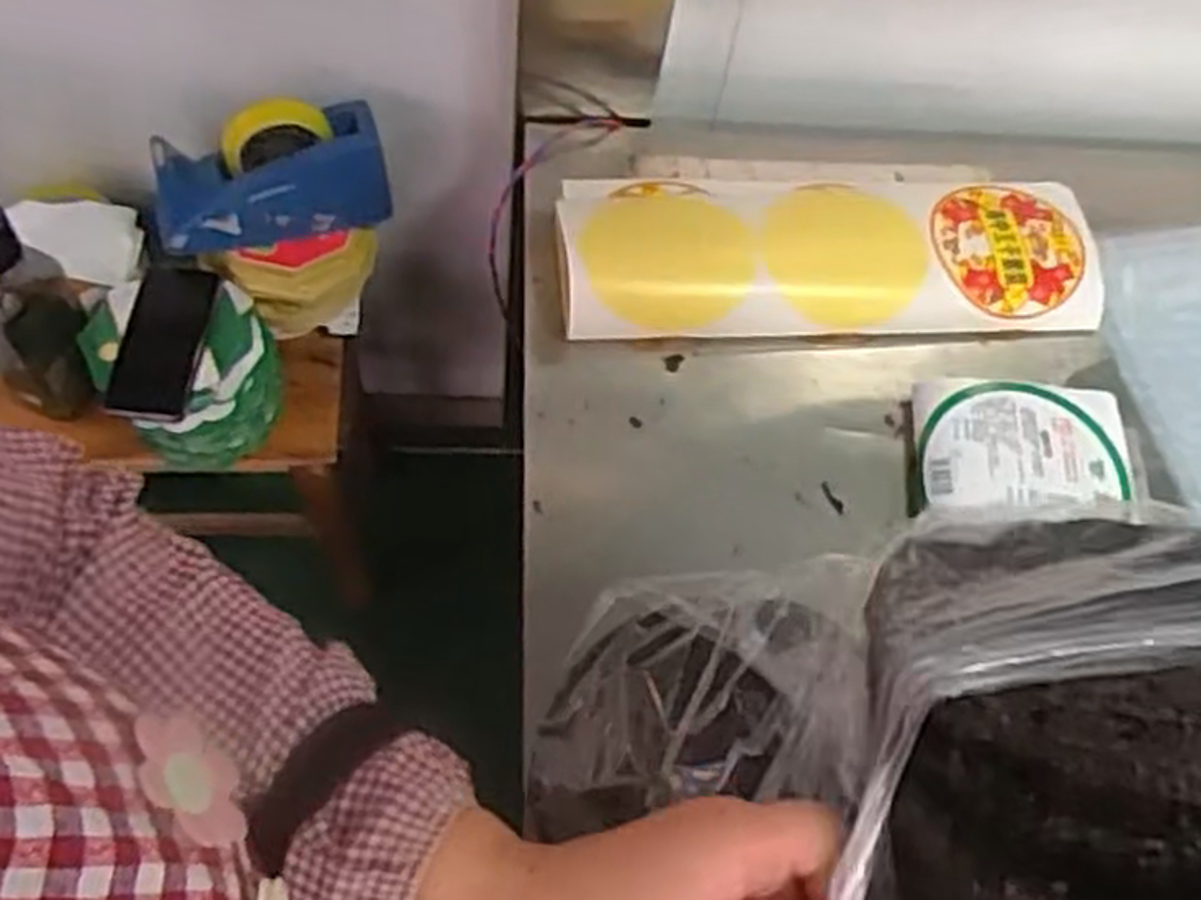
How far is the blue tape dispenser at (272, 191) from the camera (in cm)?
106.8
